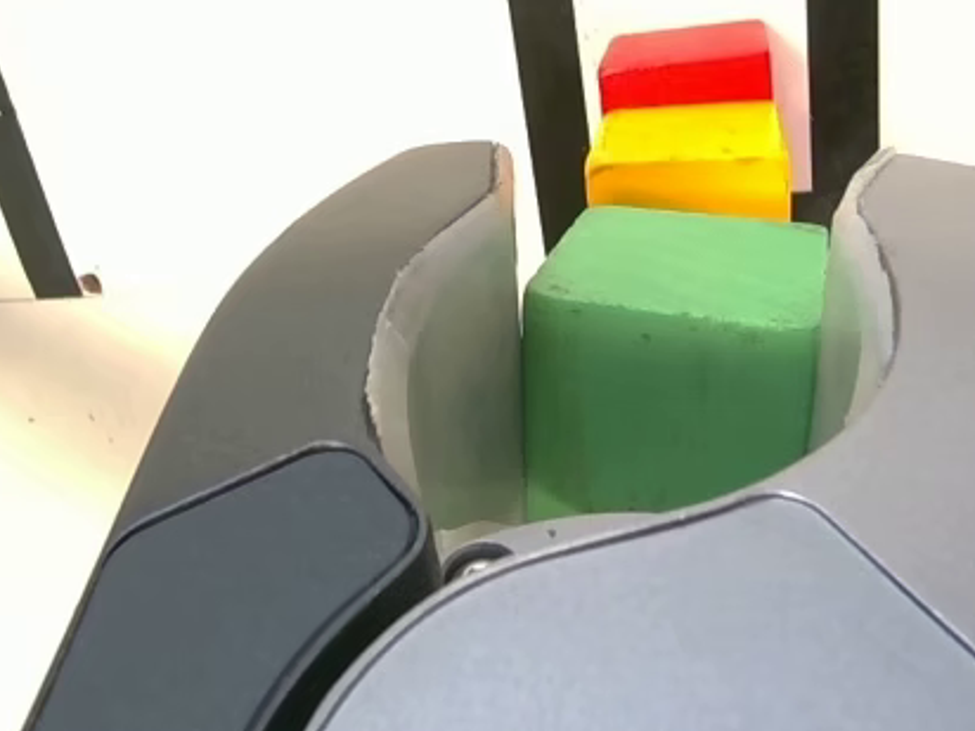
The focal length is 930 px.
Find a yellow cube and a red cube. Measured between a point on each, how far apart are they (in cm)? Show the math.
Yellow cube: pixel (689, 154), depth ≈ 18.6 cm
Red cube: pixel (685, 60), depth ≈ 21.8 cm
Gap across the image ≈ 2.6 cm
Depth gap = 21.8 - 18.6 = 3.2 cm
Total distance = √(gap across the image² + depth gap²) = √(2.6² + 3.2²) = 4.1 cm
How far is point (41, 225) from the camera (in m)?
0.32
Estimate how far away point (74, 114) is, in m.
0.30
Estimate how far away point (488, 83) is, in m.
0.27
